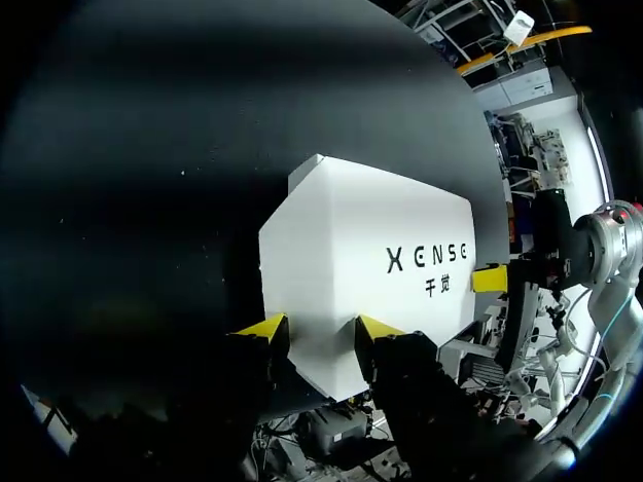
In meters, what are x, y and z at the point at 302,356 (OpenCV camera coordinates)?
(-0.010, 0.062, 0.106)

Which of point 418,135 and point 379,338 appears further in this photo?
point 418,135

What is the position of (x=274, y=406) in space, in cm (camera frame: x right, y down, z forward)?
(-3.5, 12.4, 12.5)

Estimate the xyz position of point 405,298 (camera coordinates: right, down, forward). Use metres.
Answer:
(0.056, 0.039, 0.135)

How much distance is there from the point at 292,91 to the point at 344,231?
13.0cm

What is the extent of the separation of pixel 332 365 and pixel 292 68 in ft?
0.742

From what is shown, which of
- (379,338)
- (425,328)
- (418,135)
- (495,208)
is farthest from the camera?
(495,208)

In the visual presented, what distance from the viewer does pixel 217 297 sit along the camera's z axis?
0.380 feet

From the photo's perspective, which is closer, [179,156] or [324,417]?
[179,156]

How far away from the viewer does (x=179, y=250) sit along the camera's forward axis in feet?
0.349

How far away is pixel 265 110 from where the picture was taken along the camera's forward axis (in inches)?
5.36

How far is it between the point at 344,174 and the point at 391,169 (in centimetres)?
10.6

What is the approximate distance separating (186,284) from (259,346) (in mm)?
65

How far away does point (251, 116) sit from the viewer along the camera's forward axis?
0.429 feet

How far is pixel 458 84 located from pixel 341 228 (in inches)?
24.85

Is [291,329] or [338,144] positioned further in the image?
[338,144]

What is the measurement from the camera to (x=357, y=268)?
0.108 m

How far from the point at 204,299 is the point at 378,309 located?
0.331 feet

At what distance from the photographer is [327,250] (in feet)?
0.332

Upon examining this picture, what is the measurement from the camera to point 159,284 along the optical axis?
9.9cm

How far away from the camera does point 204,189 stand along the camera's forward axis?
11.5 cm

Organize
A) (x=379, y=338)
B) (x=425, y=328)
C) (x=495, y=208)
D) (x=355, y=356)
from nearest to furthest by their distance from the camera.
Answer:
1. (x=379, y=338)
2. (x=355, y=356)
3. (x=425, y=328)
4. (x=495, y=208)

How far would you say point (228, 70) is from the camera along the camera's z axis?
120 millimetres
